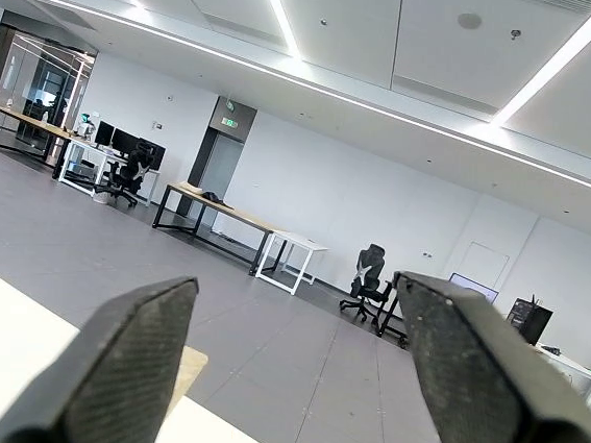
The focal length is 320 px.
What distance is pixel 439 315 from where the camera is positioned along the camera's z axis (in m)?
0.071

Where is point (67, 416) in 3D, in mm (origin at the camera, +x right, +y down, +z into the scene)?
(-36, 30, 48)

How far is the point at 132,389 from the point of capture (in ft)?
0.213

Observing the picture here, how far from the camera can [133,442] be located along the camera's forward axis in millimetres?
64

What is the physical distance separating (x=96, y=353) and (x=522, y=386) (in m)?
0.075

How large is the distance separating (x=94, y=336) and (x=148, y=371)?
0.016 metres

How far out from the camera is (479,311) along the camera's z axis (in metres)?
0.064

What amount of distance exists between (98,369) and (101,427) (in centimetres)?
1.1

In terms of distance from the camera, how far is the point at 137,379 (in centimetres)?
6.6

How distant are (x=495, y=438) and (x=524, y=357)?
0.052ft

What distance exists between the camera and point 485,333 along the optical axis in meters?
0.060

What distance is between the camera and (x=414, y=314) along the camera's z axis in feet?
0.276

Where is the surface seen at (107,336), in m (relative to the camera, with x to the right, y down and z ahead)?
(-0.036, 0.022, 0.061)

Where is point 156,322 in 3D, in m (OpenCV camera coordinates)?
(-0.033, 0.024, 0.075)

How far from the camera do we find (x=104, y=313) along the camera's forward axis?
0.067 metres

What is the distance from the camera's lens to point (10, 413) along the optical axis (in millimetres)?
47
